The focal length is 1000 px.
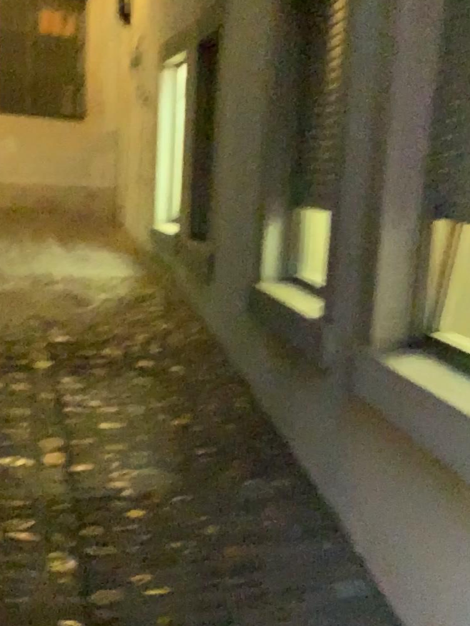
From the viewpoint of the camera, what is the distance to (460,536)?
1.99m

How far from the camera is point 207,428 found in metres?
3.75

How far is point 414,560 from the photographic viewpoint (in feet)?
7.30

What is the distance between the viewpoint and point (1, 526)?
2827 mm

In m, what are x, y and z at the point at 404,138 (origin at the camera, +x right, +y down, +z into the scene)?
(0.44, -0.45, 2.60)

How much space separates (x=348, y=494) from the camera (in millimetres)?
2686

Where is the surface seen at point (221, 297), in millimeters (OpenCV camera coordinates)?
(-61, -70, 4646)

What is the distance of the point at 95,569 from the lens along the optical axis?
8.62ft

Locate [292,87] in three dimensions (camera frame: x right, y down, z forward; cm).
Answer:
(21, -82, 365)

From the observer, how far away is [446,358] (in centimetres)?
256

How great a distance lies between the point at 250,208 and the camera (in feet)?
13.8

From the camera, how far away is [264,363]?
3.75m
